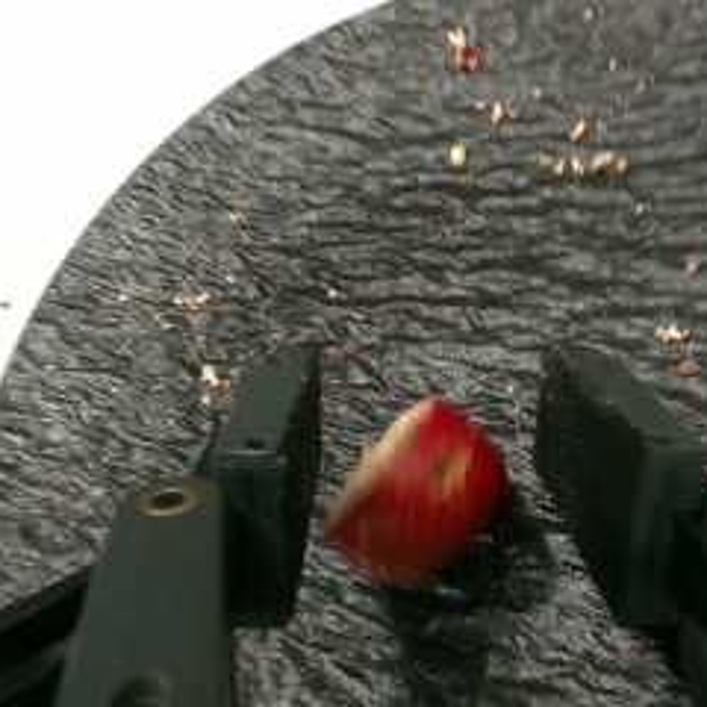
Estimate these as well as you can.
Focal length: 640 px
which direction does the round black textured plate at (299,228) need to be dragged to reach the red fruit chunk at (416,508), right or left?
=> right
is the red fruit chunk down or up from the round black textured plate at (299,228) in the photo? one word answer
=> down
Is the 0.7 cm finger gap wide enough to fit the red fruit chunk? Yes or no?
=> no
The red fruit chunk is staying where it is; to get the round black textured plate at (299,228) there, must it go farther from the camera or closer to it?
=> closer
